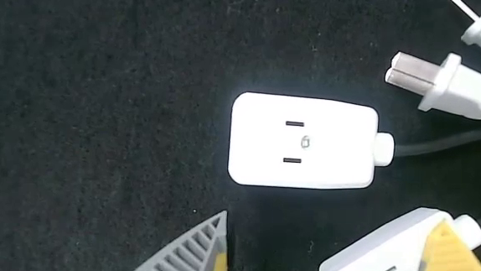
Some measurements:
<question>In this gripper camera view, is the plug @ (294, 142) too wide to fit between fingers that open to 4.7 centimetres?
1. Yes
2. No</question>
<answer>2</answer>
<question>With respect to the plug @ (294, 142), what is the relative position of the white corded connector @ (454, 89) along the camera's left/right, up/down and forward/back axes?
1. left 5.1 centimetres, up 1.7 centimetres, forward 0.0 centimetres
2. right 5.1 centimetres, up 1.7 centimetres, forward 0.0 centimetres</question>
<answer>2</answer>
<question>To bring the white corded connector @ (454, 89) to the black cloth @ (122, 65), is the motion to the right or to the left in the image?
1. right
2. left</question>
<answer>2</answer>
